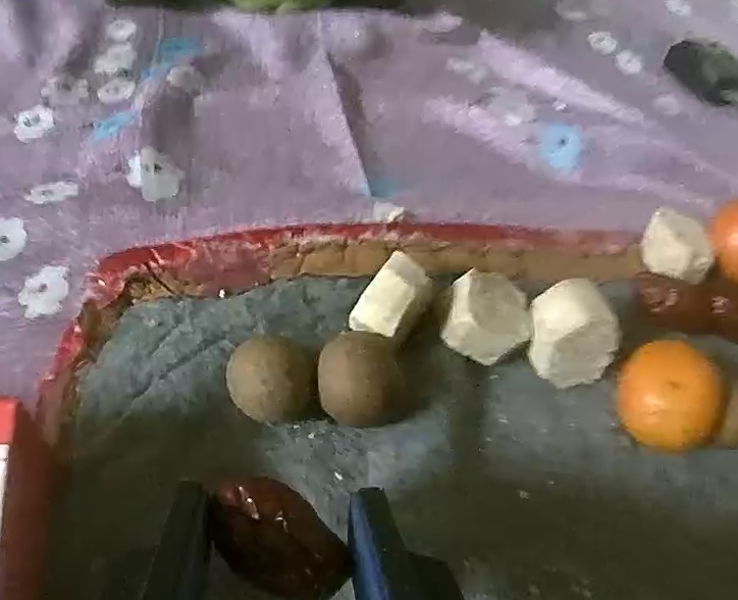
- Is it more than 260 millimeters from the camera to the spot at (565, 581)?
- No
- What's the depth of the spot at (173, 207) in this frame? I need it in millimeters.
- 216 millimeters
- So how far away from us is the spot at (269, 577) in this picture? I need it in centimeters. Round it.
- 11 centimeters
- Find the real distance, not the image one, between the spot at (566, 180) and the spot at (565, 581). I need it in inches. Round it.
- 7 inches
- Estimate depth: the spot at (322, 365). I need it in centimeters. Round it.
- 16 centimeters
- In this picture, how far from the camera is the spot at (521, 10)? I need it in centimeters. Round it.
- 38 centimeters
